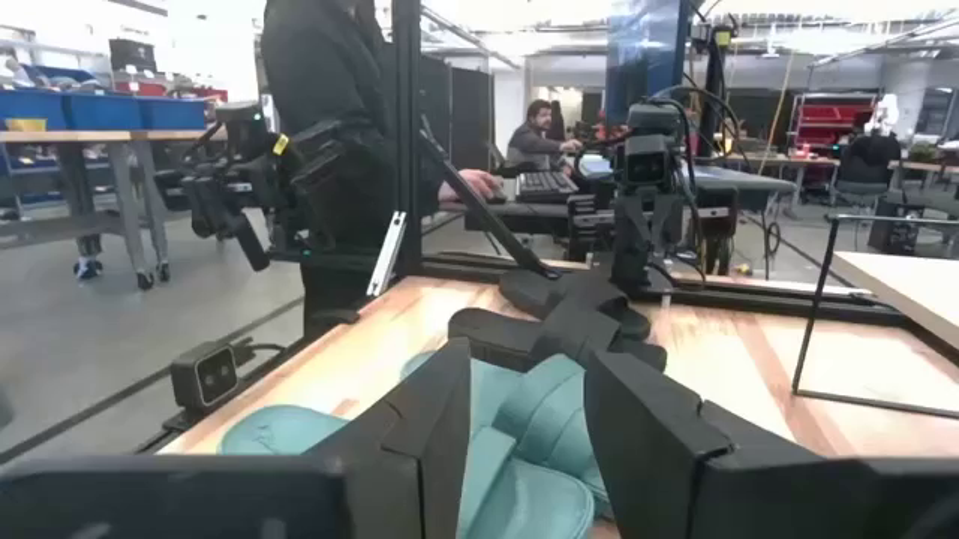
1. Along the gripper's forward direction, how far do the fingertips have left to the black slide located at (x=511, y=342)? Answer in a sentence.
Along the gripper's pointing direction, the black slide located at (x=511, y=342) lies ahead of the fingertips by 37.0 cm.
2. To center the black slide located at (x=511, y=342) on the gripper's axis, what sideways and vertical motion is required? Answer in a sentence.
To center the black slide located at (x=511, y=342) on the tool axis, the gripper moves 2.1 cm to the right and 20.0 cm down.
